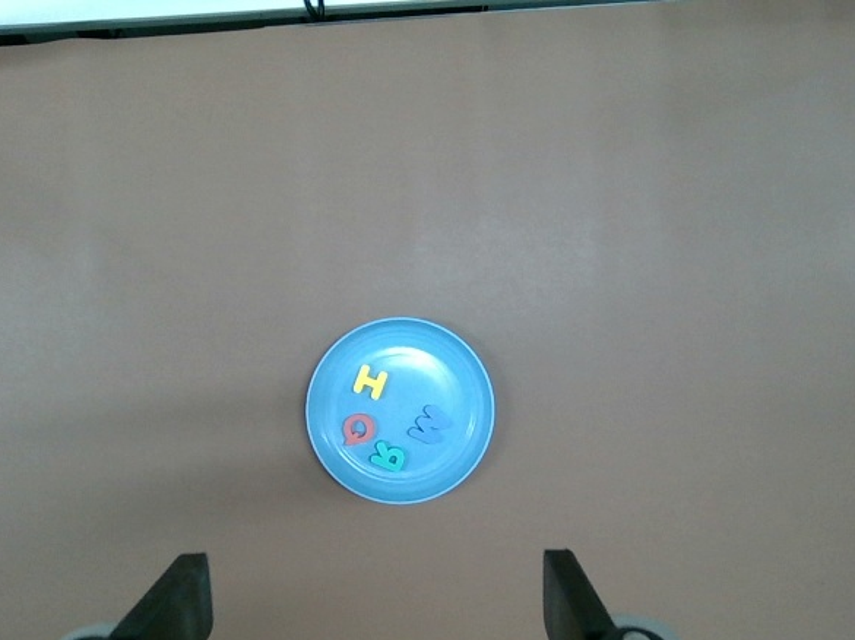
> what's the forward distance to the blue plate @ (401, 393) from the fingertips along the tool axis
About 0.445 meters, forward only.
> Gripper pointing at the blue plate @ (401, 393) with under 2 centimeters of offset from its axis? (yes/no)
no
